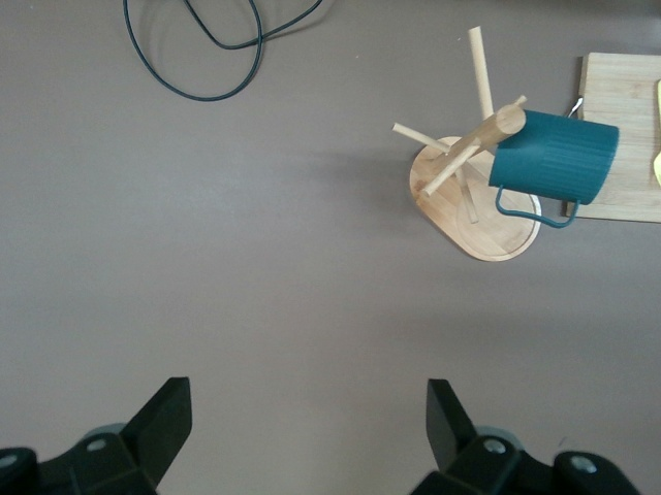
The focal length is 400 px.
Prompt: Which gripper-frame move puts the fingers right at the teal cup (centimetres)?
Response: 21.5 cm right, then 12.9 cm up, then 21.0 cm forward

